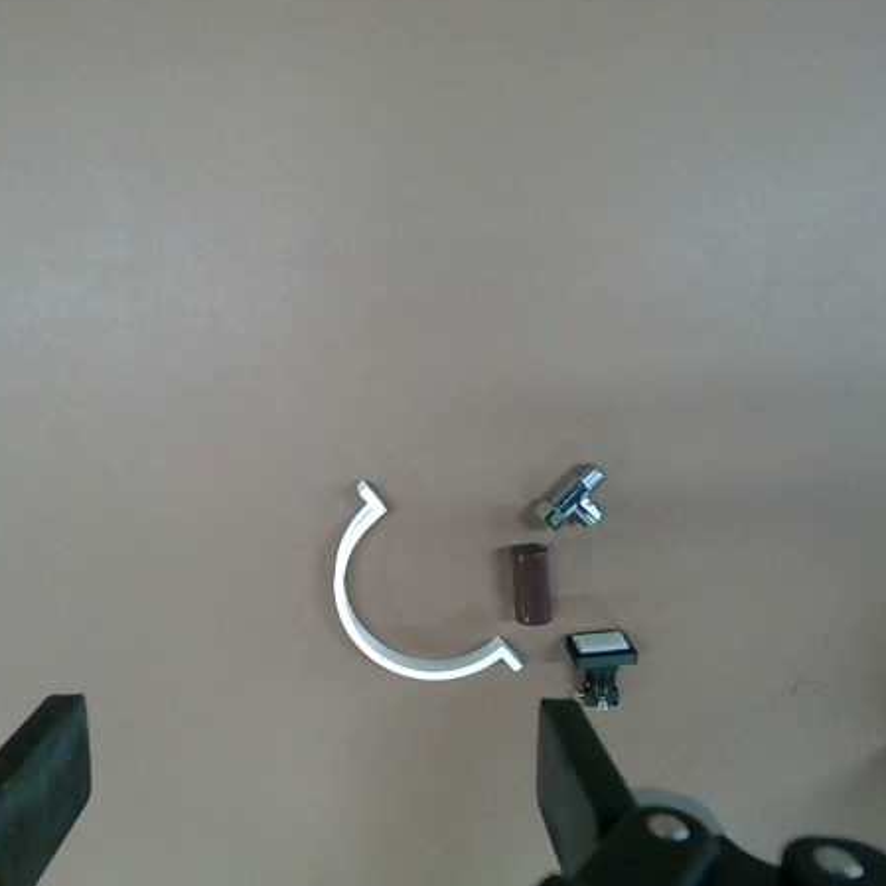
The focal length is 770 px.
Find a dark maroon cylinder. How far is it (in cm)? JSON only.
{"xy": [533, 592], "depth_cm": 61.0}
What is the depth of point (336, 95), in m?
0.574
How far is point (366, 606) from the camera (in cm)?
63.7
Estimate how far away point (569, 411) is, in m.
0.612
